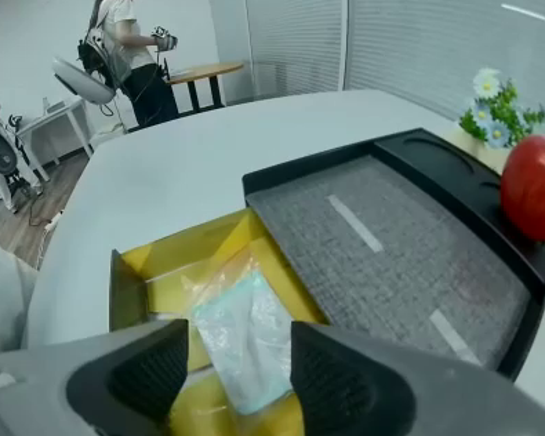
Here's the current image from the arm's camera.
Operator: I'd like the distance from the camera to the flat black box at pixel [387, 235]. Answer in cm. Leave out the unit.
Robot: 14.2
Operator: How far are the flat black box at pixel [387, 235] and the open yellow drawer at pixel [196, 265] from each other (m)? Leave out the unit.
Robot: 0.165
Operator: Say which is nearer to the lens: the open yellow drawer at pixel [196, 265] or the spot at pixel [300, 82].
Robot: open yellow drawer at pixel [196, 265]
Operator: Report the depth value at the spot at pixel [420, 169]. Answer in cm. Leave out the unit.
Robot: 18.0
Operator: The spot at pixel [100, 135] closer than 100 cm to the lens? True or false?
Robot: false
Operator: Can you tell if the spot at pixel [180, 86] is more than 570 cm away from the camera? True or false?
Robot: false
